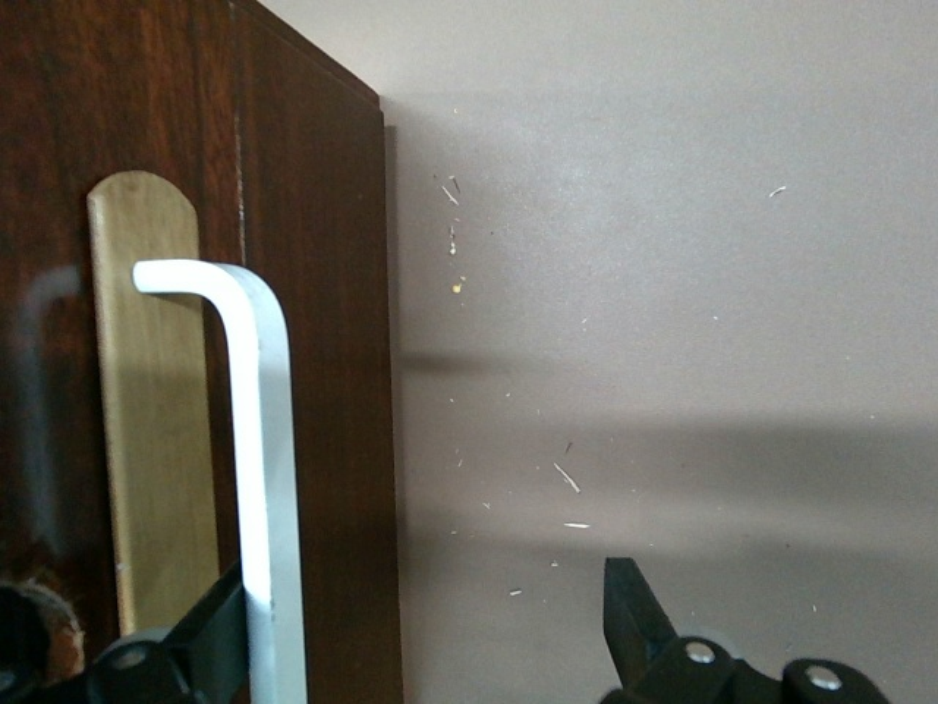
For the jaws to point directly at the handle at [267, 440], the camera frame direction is up.
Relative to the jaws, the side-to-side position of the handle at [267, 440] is 3.7 cm to the left.
